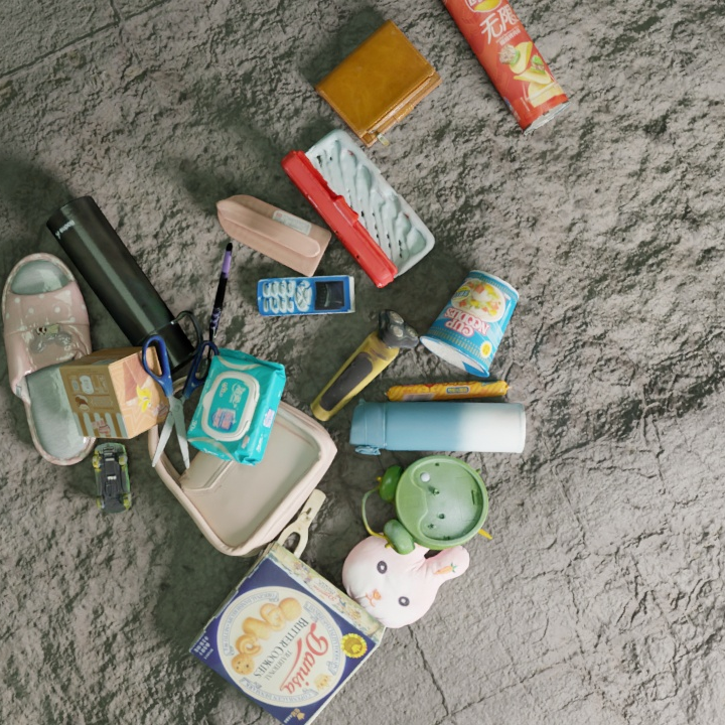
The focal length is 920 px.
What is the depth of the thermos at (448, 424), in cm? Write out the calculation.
Edges: (350, 428), (526, 428)
True size across the view ≈ 22.4 cm
Size in pixels = 526 - 350 = 176 px
Depth = focal length · true size / size in pixels = 920 · 22.4 / 176 = 117.1 cm
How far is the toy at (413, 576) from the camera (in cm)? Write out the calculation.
Edges: (342, 567), (469, 567)
True size across the view ≈ 16.2 cm
Size in pixels = 469 - 342 = 127 px
Depth = focal length · true size / size in pixels = 920 · 16.2 / 127 = 117.4 cm
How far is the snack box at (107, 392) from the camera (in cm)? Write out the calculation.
Edges: (95, 351), (132, 438)
True size across the view ≈ 11.6 cm
Size in pixels = √((132 - 95)² + (438 - 351)²) = 95 px
Depth = focal length · true size / size in pixels = 920 · 11.6 / 95 = 112.3 cm
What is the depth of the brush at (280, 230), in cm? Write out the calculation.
Edges: (216, 206), (323, 255)
True size across the view ≈ 14.7 cm
Size in pixels = √((323 - 216)² + (255 - 206)²) = 118 px
Depth = focal length · true size / size in pixels = 920 · 14.7 / 118 = 114.6 cm
